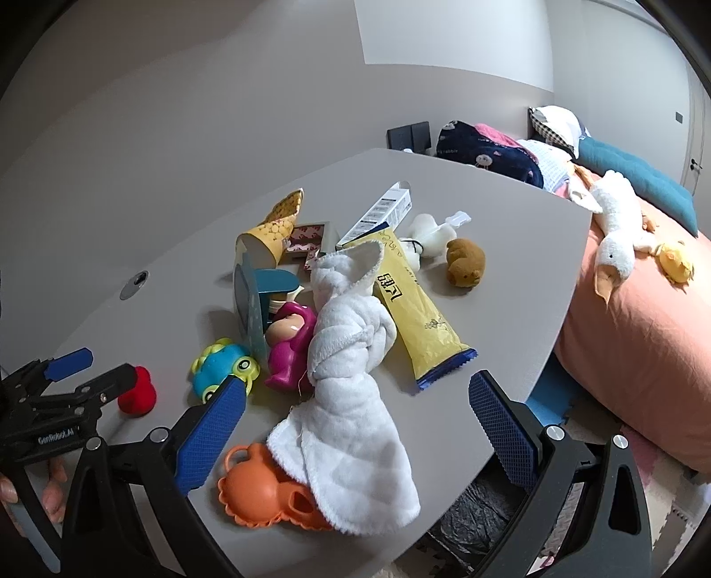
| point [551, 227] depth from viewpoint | 0.278 m |
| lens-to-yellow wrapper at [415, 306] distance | 0.184 m |
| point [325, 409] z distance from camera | 0.138 m |
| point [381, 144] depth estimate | 0.588 m |
